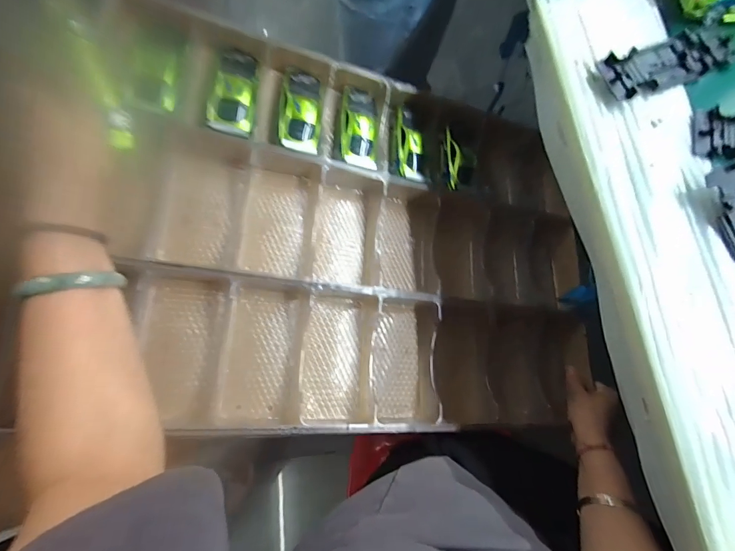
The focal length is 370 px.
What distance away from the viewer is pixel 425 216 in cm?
50.6

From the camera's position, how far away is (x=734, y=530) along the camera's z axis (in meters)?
0.237

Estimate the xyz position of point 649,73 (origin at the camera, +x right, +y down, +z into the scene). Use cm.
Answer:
(25.9, -18.5, 32.7)

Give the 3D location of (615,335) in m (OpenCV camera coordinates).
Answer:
(0.216, 0.053, 0.315)

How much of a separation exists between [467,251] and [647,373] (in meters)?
0.298

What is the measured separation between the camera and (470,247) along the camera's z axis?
54.3cm

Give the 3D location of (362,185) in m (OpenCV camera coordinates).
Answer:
(-0.005, -0.119, 0.493)

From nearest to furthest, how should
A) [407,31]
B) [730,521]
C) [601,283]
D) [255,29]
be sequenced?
[730,521], [601,283], [407,31], [255,29]

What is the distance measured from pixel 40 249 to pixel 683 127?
522mm

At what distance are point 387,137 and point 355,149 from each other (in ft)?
0.223

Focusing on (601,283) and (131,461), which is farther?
(601,283)

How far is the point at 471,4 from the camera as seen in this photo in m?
1.006

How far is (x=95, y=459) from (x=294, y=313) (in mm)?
223

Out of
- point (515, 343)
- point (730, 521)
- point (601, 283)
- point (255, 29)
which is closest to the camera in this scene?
point (730, 521)

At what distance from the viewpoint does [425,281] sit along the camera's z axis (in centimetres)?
50.1

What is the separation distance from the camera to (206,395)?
0.390m

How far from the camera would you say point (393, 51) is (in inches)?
22.44

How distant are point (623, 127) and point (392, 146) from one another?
29.0 centimetres

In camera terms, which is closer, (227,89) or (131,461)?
(131,461)

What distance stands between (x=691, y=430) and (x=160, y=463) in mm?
383

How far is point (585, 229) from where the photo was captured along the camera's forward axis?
340 millimetres

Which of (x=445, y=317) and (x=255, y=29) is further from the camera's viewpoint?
(x=255, y=29)

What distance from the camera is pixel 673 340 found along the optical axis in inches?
10.66
